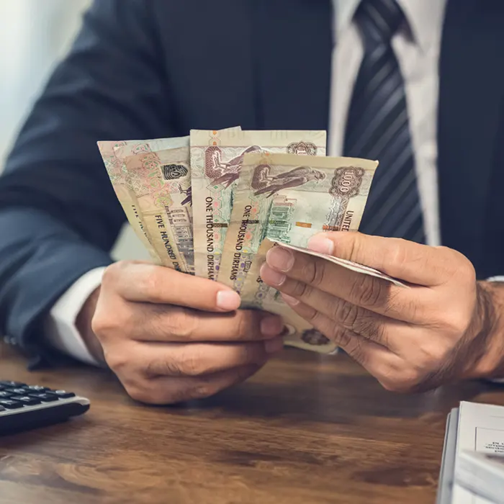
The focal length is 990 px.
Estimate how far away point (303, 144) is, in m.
0.512
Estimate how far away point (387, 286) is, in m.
0.490
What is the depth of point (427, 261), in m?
0.489
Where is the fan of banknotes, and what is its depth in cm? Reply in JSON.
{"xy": [240, 207], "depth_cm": 50.6}
